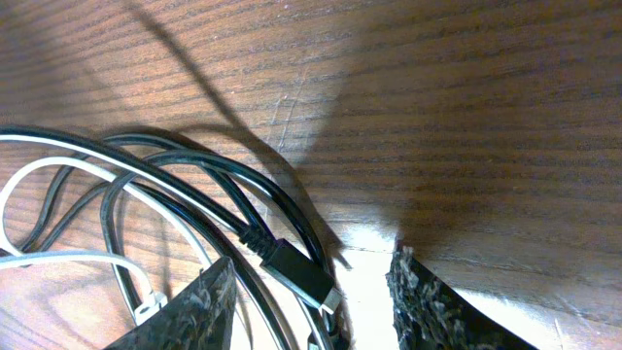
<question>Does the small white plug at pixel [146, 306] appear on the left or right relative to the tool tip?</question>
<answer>left</answer>
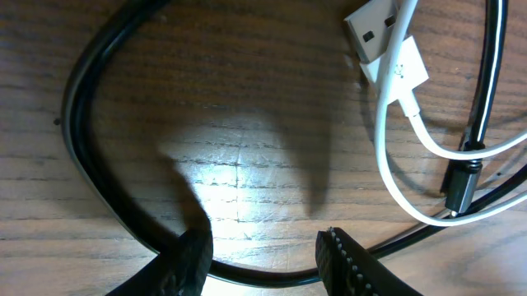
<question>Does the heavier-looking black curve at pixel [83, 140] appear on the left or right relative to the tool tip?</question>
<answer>left</answer>
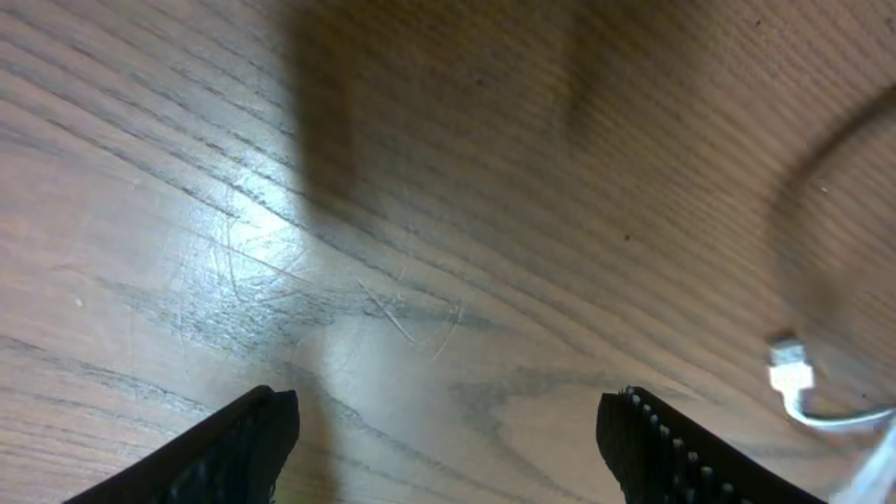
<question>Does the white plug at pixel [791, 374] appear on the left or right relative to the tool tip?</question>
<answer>right</answer>
